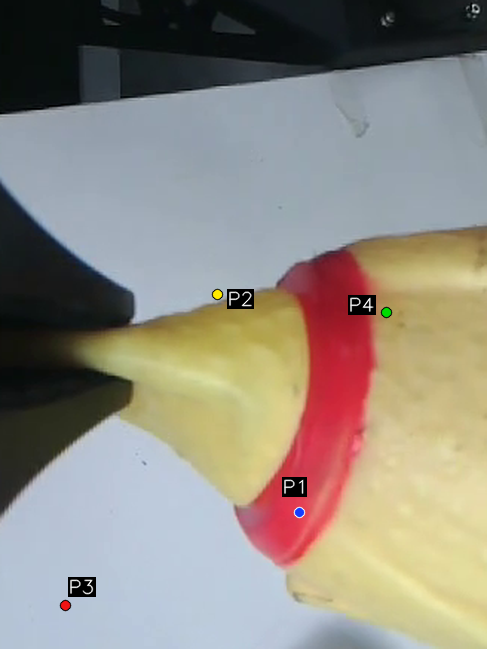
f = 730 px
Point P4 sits 11.2 cm from the camera.
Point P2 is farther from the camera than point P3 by 5.8 cm.
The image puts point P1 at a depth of 11.3 cm.
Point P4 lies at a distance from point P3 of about 29.4 cm.
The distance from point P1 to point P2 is 29.9 cm.
